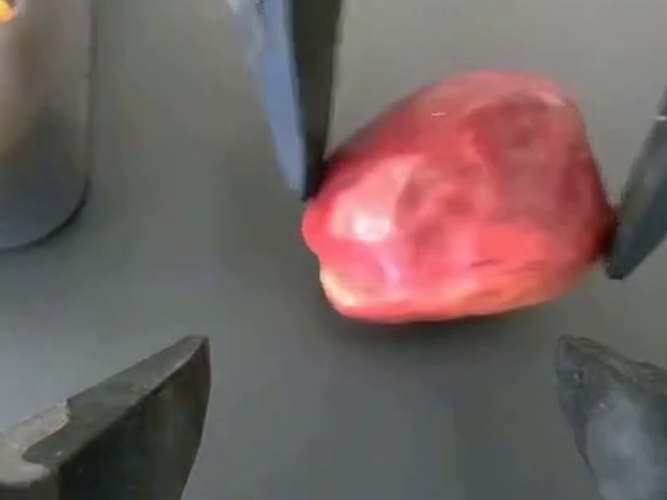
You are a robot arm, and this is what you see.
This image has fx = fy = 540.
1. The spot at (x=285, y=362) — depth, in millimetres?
Around 168mm.
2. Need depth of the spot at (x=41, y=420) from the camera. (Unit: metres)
0.069m or so.
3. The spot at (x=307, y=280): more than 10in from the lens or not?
no
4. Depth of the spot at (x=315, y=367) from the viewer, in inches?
About 6.6in.
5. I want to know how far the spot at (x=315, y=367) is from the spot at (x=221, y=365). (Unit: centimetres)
Just about 2.9cm.
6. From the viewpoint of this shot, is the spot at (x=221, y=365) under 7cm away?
no
